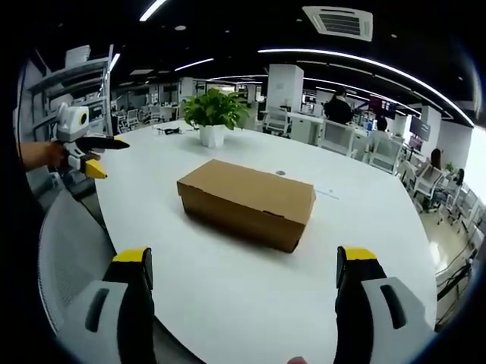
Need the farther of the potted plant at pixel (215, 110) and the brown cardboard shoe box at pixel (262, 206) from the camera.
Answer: The potted plant.
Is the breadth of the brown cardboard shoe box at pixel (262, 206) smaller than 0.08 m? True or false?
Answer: False.
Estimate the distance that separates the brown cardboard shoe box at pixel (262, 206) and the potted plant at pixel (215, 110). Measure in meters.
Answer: 0.632 m.
